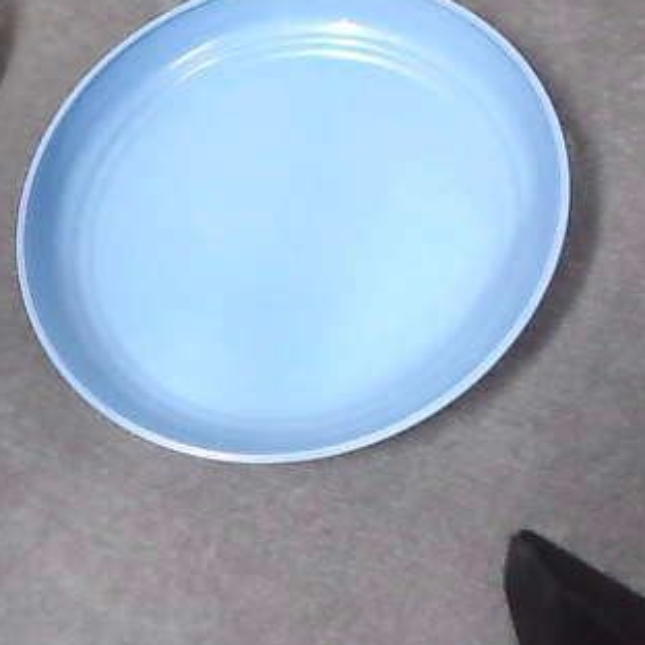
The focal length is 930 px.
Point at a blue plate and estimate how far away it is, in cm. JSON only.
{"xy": [294, 218], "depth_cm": 35.5}
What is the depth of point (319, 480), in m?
0.320
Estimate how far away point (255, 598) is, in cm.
31.0
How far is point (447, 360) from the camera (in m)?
0.312
